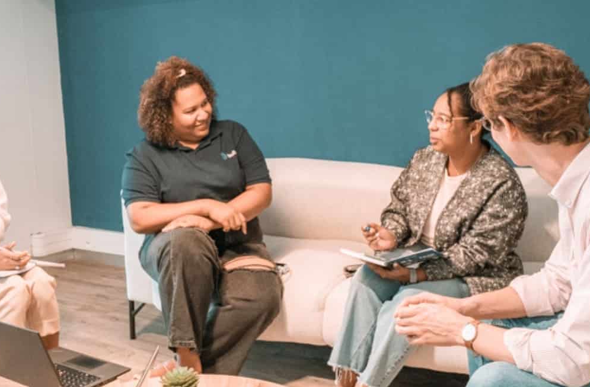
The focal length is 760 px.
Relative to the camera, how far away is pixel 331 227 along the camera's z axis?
3383mm

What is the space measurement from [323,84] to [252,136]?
1.78ft

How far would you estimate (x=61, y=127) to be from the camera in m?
4.95

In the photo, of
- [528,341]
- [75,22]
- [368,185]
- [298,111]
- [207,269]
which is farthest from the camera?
[75,22]

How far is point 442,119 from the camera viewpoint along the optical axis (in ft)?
8.52

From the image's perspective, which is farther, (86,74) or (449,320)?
(86,74)

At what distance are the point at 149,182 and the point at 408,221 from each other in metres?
1.00

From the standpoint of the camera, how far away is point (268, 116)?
160 inches

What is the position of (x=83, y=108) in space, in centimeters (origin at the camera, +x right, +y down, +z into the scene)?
(-137, -55, 483)

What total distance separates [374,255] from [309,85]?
1513mm

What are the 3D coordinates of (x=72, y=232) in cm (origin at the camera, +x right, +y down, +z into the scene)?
(-150, 26, 502)

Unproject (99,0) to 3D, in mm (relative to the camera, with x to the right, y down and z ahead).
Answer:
(-1202, -1187, 4601)

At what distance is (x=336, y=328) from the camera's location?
2754 mm

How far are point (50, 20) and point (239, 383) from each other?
11.8 feet

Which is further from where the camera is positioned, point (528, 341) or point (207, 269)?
point (207, 269)

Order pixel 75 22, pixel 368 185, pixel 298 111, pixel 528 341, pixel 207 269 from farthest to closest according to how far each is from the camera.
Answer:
pixel 75 22, pixel 298 111, pixel 368 185, pixel 207 269, pixel 528 341

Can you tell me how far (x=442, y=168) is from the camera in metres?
2.73

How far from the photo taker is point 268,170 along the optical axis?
10.9ft

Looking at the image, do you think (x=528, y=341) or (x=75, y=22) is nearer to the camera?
(x=528, y=341)

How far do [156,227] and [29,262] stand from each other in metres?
0.48

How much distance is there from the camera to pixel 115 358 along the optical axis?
10.6ft

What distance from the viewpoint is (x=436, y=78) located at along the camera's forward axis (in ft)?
11.5

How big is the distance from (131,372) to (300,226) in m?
1.00
